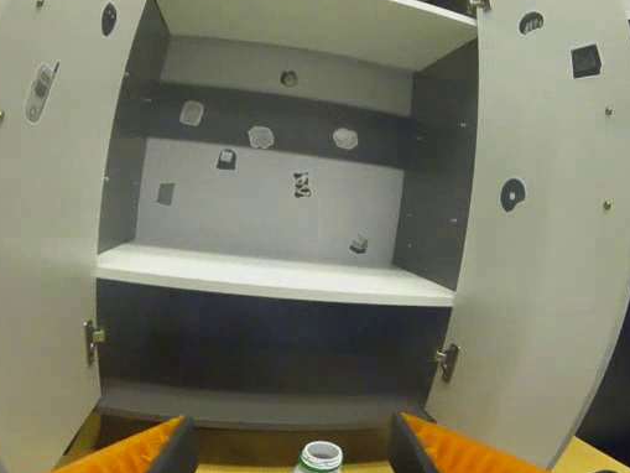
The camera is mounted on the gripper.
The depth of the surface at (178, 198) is 27.4 inches.
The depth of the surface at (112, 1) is 11.4 inches.
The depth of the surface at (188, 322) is 27.1 inches.
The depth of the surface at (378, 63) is 28.2 inches.
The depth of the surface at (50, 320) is 11.1 inches.
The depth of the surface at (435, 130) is 25.5 inches.
